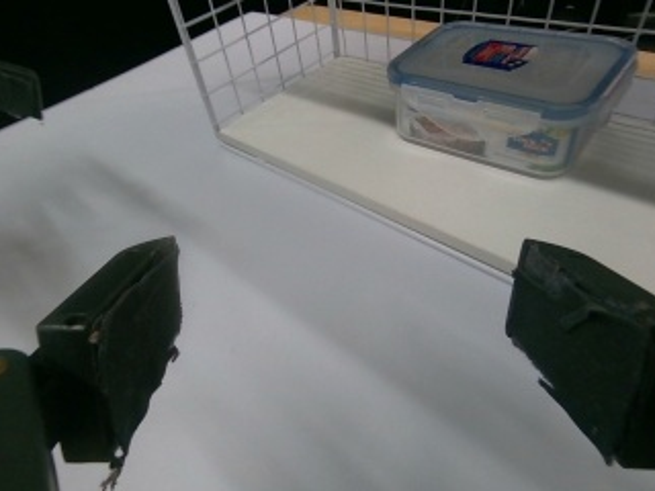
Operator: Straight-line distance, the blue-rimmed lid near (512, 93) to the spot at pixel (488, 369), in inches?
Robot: 5.7 inches
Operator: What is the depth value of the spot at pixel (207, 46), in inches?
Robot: 21.3 inches
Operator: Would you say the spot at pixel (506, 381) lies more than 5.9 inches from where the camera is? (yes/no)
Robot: yes
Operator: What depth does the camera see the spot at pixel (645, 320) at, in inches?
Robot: 2.7 inches
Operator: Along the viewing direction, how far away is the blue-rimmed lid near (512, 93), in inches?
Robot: 9.6 inches
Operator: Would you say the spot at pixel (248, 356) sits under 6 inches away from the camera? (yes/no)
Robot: no
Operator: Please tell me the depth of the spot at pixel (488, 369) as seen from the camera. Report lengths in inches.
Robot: 8.0 inches
